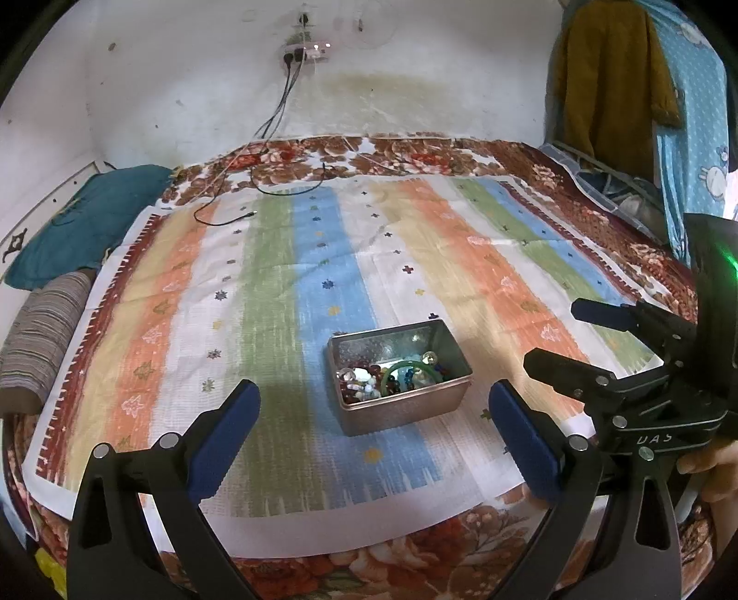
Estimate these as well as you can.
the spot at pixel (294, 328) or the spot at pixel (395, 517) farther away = the spot at pixel (294, 328)
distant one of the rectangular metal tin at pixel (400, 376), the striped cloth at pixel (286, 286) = the striped cloth
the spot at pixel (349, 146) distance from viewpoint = 0.933 m
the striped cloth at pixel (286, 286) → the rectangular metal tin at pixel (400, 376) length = 0.246 m
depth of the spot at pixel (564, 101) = 0.837 m
